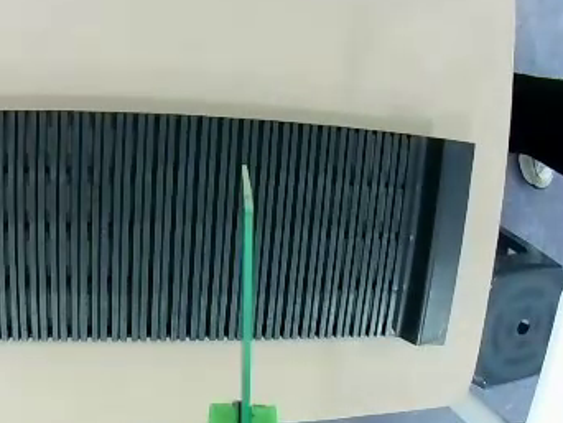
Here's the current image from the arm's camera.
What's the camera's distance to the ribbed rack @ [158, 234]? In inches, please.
17.3in.
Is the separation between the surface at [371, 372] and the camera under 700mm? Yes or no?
Yes
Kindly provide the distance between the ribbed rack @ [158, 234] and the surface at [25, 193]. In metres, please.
Around 0.105m, point to point.
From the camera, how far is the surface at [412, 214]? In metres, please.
The camera is 0.495m from the surface at [412, 214].
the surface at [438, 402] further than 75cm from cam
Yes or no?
No
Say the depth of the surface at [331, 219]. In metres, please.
I'd estimate 0.477m.
